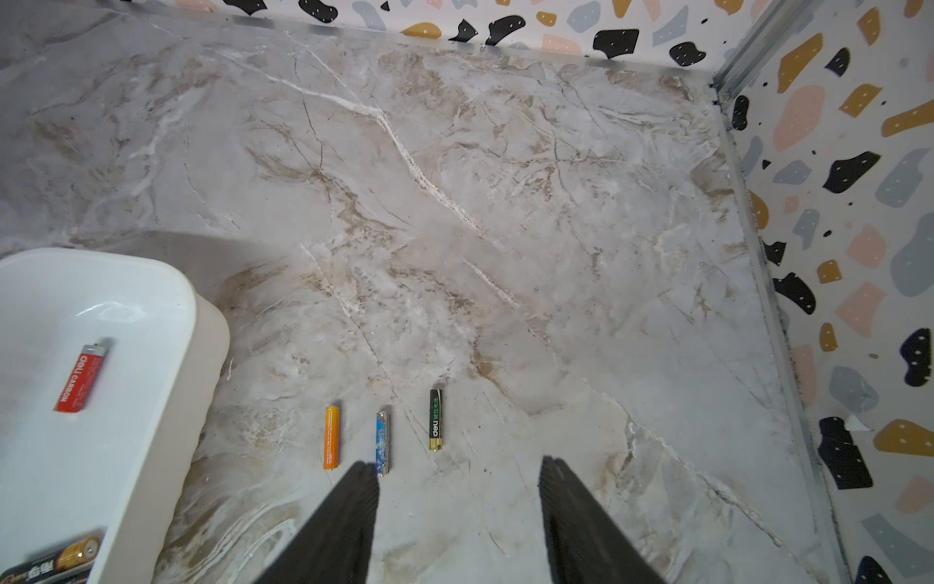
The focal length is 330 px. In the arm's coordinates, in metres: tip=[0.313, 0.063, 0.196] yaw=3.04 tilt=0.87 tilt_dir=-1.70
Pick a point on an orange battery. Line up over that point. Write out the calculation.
Orange battery: pixel (332, 418)
Going straight down, the gripper lands at: (452, 455)
Error right in the picture ≈ -0.097 m
Error up in the picture ≈ 0.023 m
Picture right, in the arm's axes = (cos(yaw), sin(yaw)) = (cos(3.04), sin(3.04)) = (-0.995, 0.101)
Picture up, in the arm's axes = (-sin(yaw), cos(yaw)) = (-0.101, -0.995)
Move = error right × picture right + error up × picture up = -0.097 × (-0.995, 0.101) + 0.023 × (-0.101, -0.995) = (0.094, -0.033) m
Target = tip + move = (0.313, 0.063) + (0.094, -0.033) = (0.407, 0.030) m
Length of the move = √(0.094² + (-0.033)²) = 0.100 m
Lined up already (within 0.02 m)? 0.100 ≥ 0.02, so no
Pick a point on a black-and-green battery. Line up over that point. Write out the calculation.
Black-and-green battery: pixel (436, 392)
Going straight down, the gripper lands at: (452, 455)
Error right in the picture ≈ -0.016 m
Error up in the picture ≈ 0.044 m
Picture right, in the arm's axes = (cos(yaw), sin(yaw)) = (cos(3.04), sin(3.04)) = (-0.995, 0.101)
Picture up, in the arm's axes = (-sin(yaw), cos(yaw)) = (-0.101, -0.995)
Move = error right × picture right + error up × picture up = -0.016 × (-0.995, 0.101) + 0.044 × (-0.101, -0.995) = (0.011, -0.045) m
Target = tip + move = (0.313, 0.063) + (0.011, -0.045) = (0.324, 0.018) m
Length of the move = √(0.011² + (-0.045)²) = 0.046 m
Lined up already (within 0.02 m)? 0.046 ≥ 0.02, so no
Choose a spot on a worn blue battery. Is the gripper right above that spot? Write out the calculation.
Worn blue battery: pixel (384, 414)
Going straight down, the gripper lands at: (452, 455)
Error right in the picture ≈ -0.056 m
Error up in the picture ≈ 0.027 m
Picture right, in the arm's axes = (cos(yaw), sin(yaw)) = (cos(3.04), sin(3.04)) = (-0.995, 0.101)
Picture up, in the arm's axes = (-sin(yaw), cos(yaw)) = (-0.101, -0.995)
Move = error right × picture right + error up × picture up = -0.056 × (-0.995, 0.101) + 0.027 × (-0.101, -0.995) = (0.053, -0.033) m
Target = tip + move = (0.313, 0.063) + (0.053, -0.033) = (0.366, 0.030) m
Length of the move = √(0.053² + (-0.033)²) = 0.062 m
Lined up (within 0.02 m)? 0.062 ≥ 0.02, so no
